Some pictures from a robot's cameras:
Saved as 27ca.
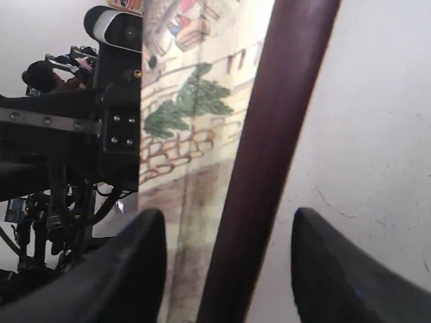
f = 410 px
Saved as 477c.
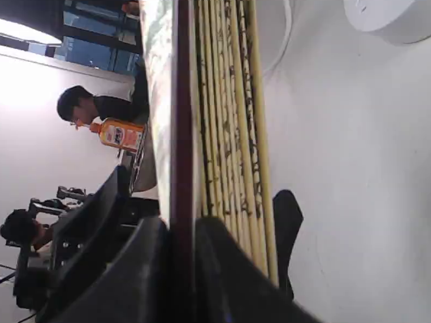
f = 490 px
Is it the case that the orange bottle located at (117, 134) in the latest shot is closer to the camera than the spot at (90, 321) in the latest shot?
Nope.
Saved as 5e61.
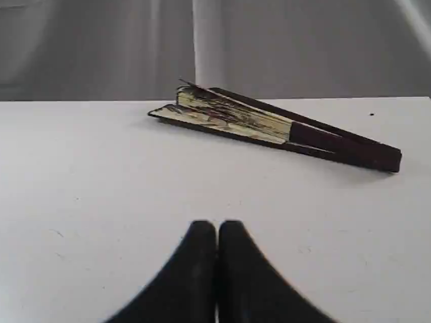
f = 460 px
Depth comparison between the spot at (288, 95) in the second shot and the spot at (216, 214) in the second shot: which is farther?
The spot at (288, 95) in the second shot.
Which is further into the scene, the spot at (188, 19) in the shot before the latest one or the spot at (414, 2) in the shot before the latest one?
The spot at (414, 2) in the shot before the latest one.
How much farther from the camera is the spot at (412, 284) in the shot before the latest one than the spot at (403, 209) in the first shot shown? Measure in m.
0.08 meters.
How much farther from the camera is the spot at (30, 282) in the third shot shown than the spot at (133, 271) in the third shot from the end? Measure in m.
0.31 meters.
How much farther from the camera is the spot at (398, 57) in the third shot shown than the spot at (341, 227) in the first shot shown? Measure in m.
1.02 meters.
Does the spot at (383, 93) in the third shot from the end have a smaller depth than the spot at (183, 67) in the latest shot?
Yep.
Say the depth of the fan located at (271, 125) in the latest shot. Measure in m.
0.59 meters.
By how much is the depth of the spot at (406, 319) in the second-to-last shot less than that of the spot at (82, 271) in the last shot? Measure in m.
0.09 meters.
